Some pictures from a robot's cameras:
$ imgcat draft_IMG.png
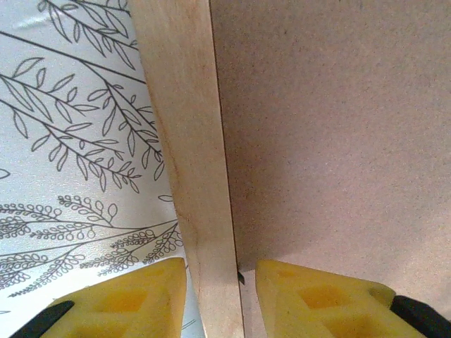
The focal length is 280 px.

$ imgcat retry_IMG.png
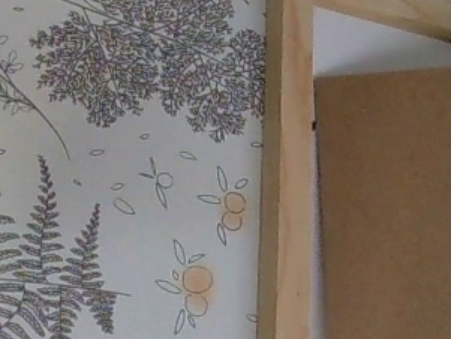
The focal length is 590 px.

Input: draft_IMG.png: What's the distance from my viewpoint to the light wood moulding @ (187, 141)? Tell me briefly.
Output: 2.8 in from the camera.
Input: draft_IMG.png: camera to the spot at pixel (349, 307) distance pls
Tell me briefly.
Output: Depth: 2.4 in.
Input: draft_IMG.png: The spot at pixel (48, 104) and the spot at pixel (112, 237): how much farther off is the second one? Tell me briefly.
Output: By about 0.9 in.
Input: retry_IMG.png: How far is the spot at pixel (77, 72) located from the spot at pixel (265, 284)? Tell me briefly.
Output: Close to 4.4 in.
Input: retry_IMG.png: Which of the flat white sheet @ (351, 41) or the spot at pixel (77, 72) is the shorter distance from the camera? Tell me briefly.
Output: That's the spot at pixel (77, 72).
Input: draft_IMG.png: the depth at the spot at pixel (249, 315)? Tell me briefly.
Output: Somewhere near 4.8 in.
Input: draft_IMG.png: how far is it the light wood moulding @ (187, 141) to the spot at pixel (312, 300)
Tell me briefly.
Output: Best guess: 1.9 in.
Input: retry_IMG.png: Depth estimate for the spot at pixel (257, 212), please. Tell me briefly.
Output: About 9.9 in.
